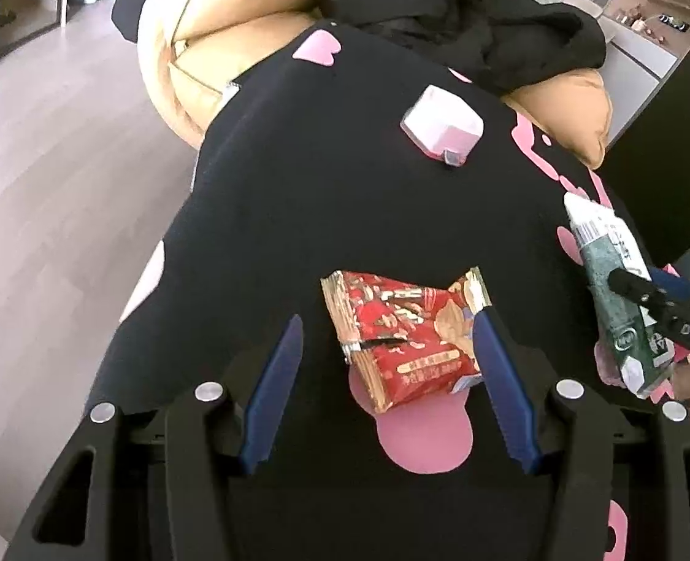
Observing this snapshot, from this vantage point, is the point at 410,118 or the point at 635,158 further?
the point at 635,158

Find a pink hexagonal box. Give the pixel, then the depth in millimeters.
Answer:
(442, 123), 260 millimeters

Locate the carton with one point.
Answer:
(602, 260)

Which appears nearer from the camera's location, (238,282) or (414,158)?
(238,282)

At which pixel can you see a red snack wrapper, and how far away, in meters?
(411, 336), 0.158 meters

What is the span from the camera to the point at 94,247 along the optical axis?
0.64 m

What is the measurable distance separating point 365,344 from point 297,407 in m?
0.04

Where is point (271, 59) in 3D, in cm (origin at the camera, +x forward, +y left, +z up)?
(32.4, 7.9, 21.5)

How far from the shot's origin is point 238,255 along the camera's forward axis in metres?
0.17

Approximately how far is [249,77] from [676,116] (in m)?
0.86

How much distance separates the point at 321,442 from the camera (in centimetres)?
13.8

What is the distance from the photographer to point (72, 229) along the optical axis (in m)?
0.63

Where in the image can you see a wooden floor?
[22,178]

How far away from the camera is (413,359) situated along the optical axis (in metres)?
0.15

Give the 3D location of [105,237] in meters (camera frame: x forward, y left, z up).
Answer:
(0.657, 0.494, 0.069)

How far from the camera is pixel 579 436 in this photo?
0.191 feet

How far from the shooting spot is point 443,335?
163 millimetres

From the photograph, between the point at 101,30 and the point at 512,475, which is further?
the point at 101,30

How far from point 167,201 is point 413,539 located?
0.81 metres

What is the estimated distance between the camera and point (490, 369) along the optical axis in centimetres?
9.5

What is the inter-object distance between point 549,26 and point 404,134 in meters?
0.42
